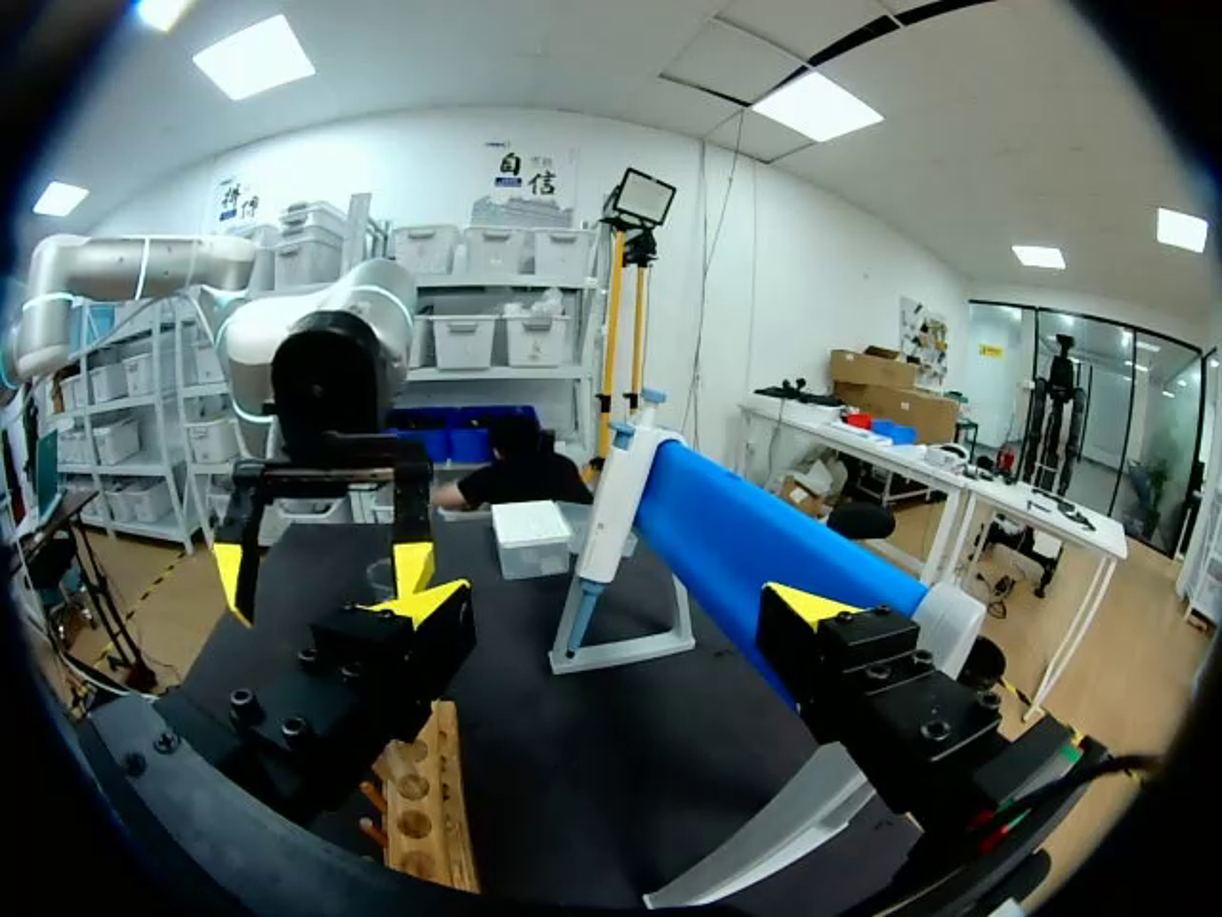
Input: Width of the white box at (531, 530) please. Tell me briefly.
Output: Around 10.2 cm, I'd say.
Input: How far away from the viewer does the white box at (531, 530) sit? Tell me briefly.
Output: About 56.7 cm.
